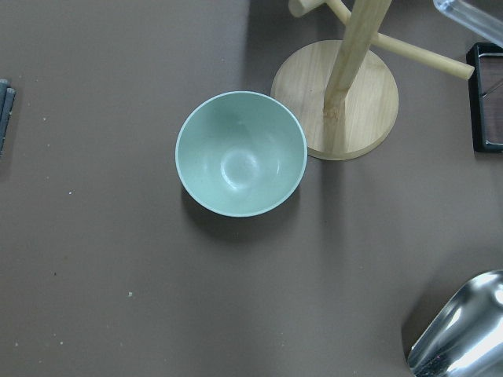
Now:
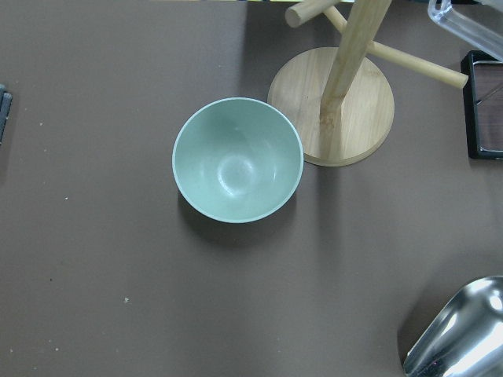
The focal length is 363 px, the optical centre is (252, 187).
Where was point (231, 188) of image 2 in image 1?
[234, 183]
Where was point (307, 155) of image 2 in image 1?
[311, 148]
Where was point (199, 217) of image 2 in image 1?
[202, 211]
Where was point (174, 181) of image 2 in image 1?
[177, 176]
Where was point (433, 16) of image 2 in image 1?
[438, 6]
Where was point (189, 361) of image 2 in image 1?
[193, 355]
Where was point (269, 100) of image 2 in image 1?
[272, 94]
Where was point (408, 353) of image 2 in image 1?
[412, 348]
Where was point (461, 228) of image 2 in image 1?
[466, 222]
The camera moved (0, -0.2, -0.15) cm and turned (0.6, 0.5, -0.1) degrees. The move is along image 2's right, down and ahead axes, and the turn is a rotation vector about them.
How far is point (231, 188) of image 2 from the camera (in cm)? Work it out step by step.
Same point in image 1: (234, 183)
Lens distortion: small
With the camera's turn undone = (234, 183) rotated by (-0.6, -0.5, 0.1) degrees = (231, 187)
Parallax in y = 187 − 188 = -1 px, too small to triangulate
Depth by eye ≈ 41.2 cm
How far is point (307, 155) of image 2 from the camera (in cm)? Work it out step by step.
Same point in image 1: (311, 148)
Lens distortion: small
With the camera's turn undone = (311, 148) rotated by (-0.6, -0.5, 0.1) degrees = (308, 152)
Parallax in y = 152 − 155 = -3 px, too small to triangulate
Depth by eye ≈ 41.9 cm
